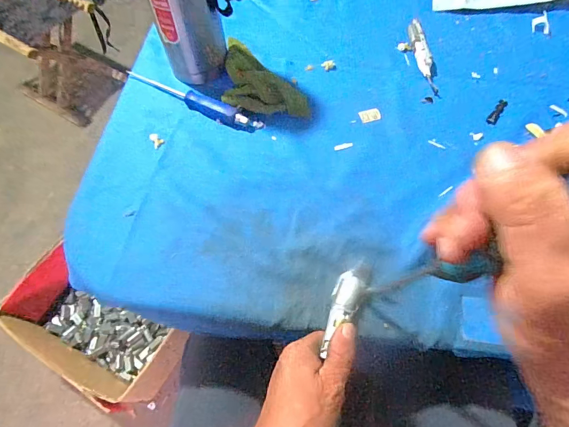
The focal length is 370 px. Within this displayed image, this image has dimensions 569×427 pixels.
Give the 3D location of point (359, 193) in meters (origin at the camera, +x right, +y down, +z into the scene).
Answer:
(0.085, -0.023, 0.416)

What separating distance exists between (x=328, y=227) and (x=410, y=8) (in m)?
0.384

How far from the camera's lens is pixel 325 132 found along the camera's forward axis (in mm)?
453

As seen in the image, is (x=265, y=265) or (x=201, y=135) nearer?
(x=265, y=265)

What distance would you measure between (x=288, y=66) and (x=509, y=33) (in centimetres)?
32.1

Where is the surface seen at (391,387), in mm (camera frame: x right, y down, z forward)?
(122, 198, 418)

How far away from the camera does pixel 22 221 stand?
3.999 ft

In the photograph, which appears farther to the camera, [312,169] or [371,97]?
[371,97]

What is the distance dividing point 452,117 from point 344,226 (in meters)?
0.207

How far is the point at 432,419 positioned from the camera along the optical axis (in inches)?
15.62

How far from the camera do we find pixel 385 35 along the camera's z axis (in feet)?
1.734

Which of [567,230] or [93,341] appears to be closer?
[567,230]

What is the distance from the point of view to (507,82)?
481mm

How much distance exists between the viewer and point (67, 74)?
50.07 inches

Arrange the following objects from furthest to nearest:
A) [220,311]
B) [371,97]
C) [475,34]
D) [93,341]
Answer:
1. [93,341]
2. [475,34]
3. [371,97]
4. [220,311]

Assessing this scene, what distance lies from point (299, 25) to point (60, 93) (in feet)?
3.645

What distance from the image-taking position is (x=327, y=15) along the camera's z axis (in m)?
0.557

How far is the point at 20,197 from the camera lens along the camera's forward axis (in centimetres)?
120.2

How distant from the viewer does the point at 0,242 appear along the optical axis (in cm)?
121.4

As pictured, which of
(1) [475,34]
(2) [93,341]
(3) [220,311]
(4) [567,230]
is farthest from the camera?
(2) [93,341]

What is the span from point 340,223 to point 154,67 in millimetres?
360

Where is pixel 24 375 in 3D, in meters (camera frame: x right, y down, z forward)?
(-0.679, 0.423, 0.958)

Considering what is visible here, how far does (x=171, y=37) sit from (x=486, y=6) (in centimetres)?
46.2
